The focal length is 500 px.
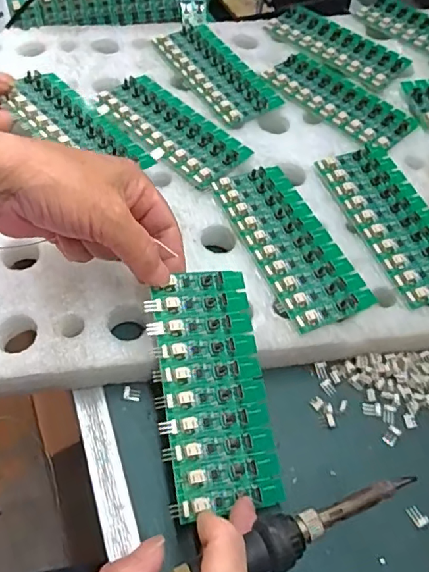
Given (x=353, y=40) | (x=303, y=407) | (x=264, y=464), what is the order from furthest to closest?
(x=353, y=40) → (x=303, y=407) → (x=264, y=464)

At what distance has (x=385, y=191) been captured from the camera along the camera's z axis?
39.4 centimetres

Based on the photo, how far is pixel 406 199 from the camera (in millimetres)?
389

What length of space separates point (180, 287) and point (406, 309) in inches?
6.08

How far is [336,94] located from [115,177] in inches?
10.66

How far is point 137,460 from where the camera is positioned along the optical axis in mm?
313

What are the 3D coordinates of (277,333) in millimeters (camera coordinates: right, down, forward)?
(40, 29, 329)

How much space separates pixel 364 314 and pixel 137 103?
0.26 metres

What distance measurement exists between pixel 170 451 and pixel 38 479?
2.659 feet

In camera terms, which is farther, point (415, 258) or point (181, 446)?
point (415, 258)

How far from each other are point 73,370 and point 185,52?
0.33m

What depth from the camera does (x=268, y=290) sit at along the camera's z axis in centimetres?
34.3

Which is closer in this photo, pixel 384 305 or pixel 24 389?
pixel 24 389

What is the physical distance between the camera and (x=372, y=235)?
1.218ft

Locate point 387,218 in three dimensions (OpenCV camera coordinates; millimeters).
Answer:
(128, -51, 385)

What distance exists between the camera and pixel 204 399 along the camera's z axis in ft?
0.97

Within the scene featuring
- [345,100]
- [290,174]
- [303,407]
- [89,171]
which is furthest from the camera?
[345,100]

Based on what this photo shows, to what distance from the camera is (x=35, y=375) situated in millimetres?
299

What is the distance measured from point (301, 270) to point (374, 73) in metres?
0.24

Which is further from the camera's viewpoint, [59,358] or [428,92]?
[428,92]

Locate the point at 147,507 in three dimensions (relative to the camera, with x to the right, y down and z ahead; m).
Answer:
(-0.040, 0.128, 0.298)

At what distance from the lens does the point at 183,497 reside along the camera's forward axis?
275mm

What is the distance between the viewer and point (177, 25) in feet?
1.65
